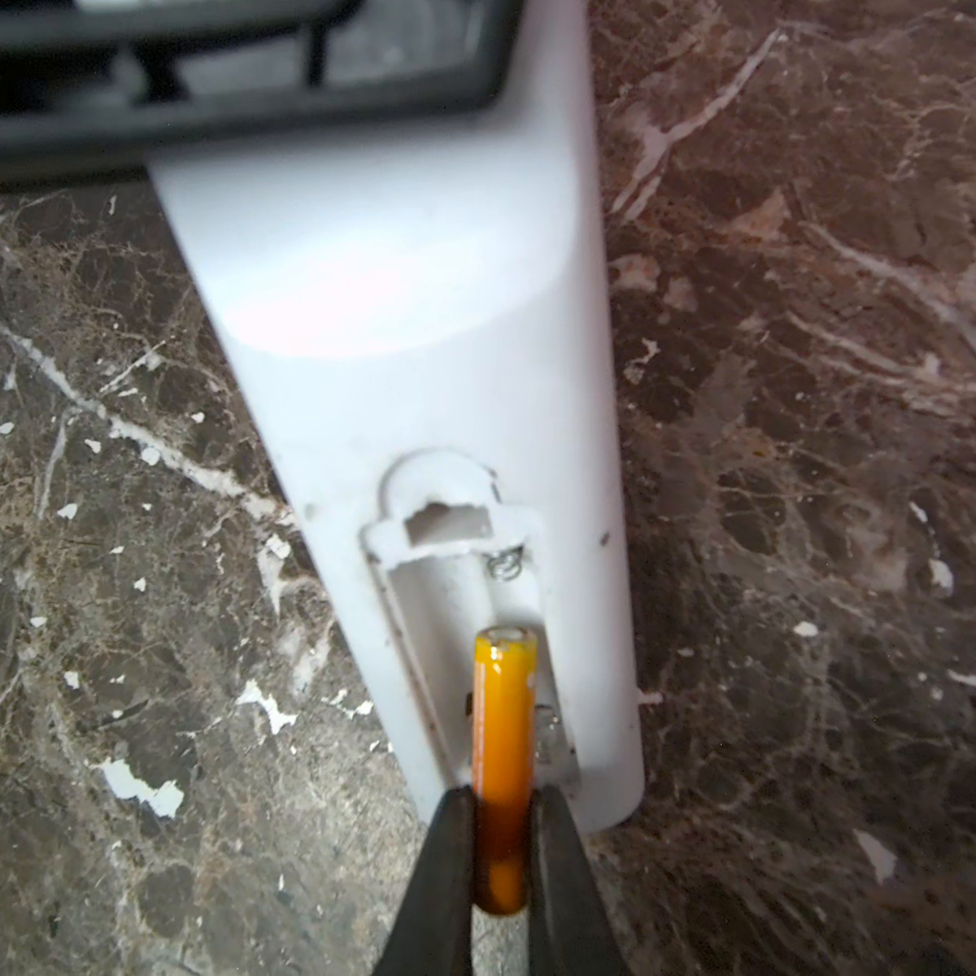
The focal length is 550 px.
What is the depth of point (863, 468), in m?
0.125
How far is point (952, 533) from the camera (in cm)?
11.7
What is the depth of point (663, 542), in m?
0.133
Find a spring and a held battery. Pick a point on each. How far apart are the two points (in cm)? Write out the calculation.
Spring: pixel (507, 562), depth ≈ 8.4 cm
Held battery: pixel (504, 726), depth ≈ 8.3 cm
Offset across the image ≈ 2.3 cm
Depth offset = 8.4 − 8.3 = 0.1 cm
Straight-line distance = √(offset across the image² + depth offset²) = √(2.3² + 0.1²) = 2.3 cm
